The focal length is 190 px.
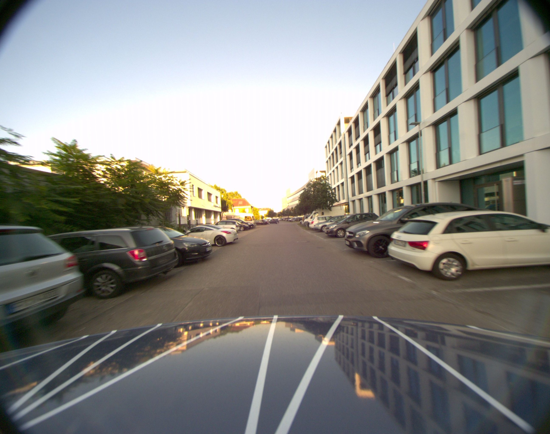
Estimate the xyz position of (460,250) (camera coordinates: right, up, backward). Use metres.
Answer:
(3.87, -0.66, -4.06)

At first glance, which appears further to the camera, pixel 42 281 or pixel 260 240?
pixel 260 240

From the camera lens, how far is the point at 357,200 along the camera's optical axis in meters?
25.8

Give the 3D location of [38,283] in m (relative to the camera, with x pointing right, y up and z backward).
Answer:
(-3.04, -0.82, -2.47)

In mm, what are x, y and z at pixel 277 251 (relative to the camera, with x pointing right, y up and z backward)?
(80, -1603, -9516)

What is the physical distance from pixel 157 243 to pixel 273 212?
63853mm

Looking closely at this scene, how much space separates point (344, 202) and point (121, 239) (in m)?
31.0

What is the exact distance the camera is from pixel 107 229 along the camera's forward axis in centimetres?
776

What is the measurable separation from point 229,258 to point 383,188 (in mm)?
16541

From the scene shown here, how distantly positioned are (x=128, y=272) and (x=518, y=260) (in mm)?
8024

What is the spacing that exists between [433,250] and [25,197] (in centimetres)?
1147

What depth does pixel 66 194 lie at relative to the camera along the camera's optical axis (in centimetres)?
584

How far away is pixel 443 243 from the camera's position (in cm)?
418

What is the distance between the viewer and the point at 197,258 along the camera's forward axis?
6.58 meters

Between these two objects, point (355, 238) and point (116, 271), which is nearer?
point (116, 271)

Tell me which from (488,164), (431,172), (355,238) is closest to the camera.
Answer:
(355,238)

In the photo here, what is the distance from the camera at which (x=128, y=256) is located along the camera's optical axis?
13.4 feet

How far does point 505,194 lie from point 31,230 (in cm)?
1675

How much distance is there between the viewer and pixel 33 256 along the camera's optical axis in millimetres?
2669

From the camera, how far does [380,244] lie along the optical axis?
6.42m

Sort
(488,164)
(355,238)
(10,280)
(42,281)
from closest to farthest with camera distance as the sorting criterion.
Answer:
(10,280)
(42,281)
(355,238)
(488,164)

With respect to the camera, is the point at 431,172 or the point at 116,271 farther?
the point at 431,172

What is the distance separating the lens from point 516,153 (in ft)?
24.9
